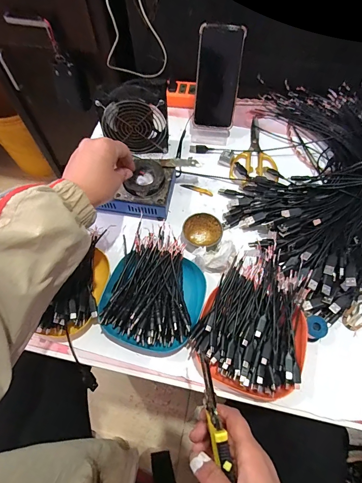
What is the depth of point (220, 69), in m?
0.55
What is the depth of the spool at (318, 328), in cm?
41.2
